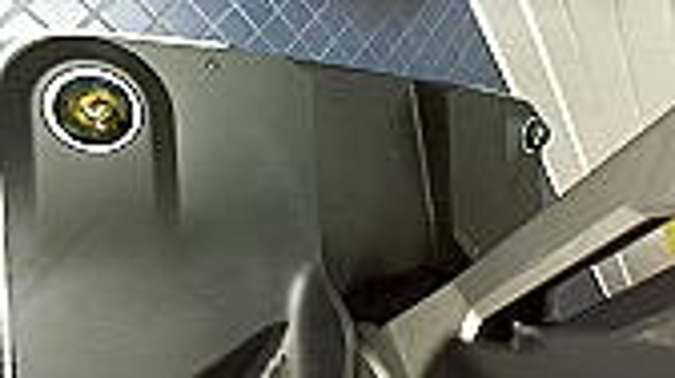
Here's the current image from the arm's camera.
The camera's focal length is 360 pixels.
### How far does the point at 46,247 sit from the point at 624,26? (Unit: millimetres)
Best guess: 1010 millimeters.

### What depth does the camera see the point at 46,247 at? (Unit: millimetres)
223 millimeters or so.

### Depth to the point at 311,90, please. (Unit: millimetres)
352 millimeters or so.

